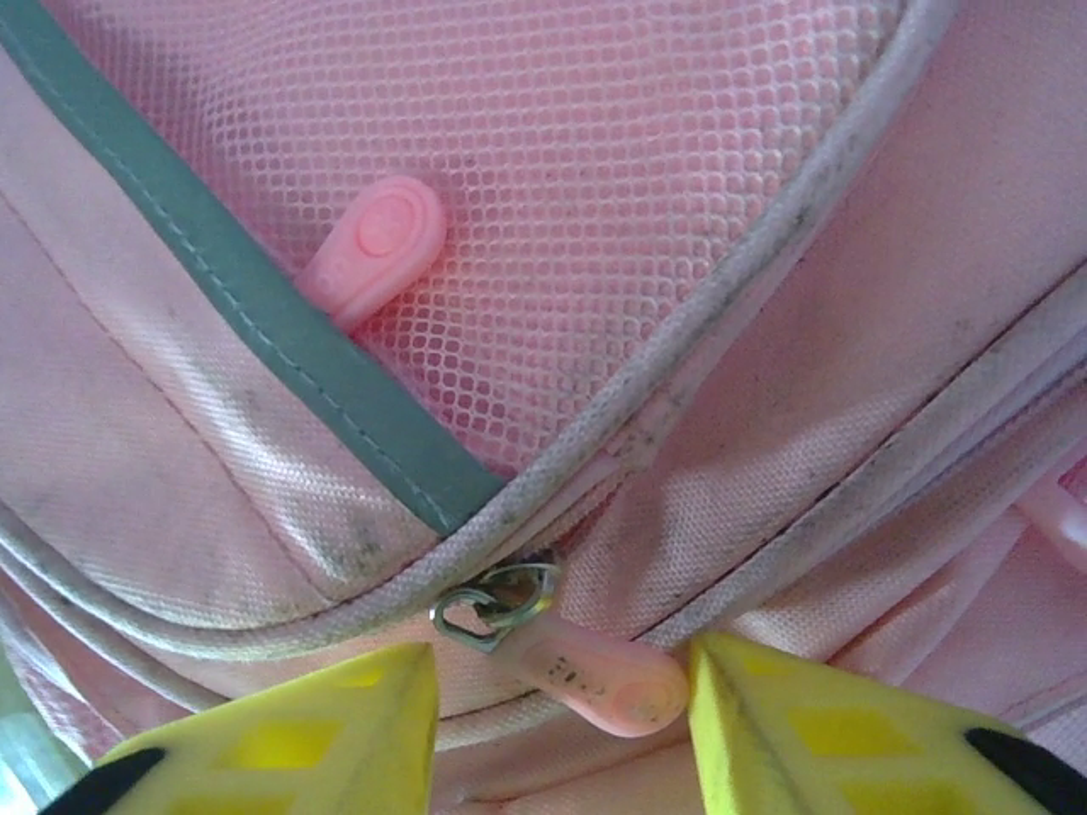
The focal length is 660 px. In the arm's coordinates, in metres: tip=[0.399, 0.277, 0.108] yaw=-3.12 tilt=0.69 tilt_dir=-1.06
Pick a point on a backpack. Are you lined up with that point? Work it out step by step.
Backpack: pixel (821, 454)
Where the gripper would land if lowered vertically: (560, 667)
Error right in the picture ≈ 0.036 m
Error up in the picture ≈ 0.028 m
Picture right, in the arm's axes = (cos(yaw), sin(yaw)) = (cos(-3.12), sin(-3.12)) = (-1.000, -0.022)
Picture up, in the arm's axes = (-sin(yaw), cos(yaw)) = (0.022, -1.000)
Move = error right * picture right + error up * picture up = 0.036 * (-1.000, -0.022) + 0.028 * (0.022, -1.000) = (-0.035, -0.029) m
Goal = tip + move = (0.399, 0.277) + (-0.035, -0.029) = (0.364, 0.248) m
Distance to move = sqrt((-0.035)^2 + (-0.029)^2) = 0.045 m
Lined up (within 0.02 m)? 0.045 >= 0.02, so no
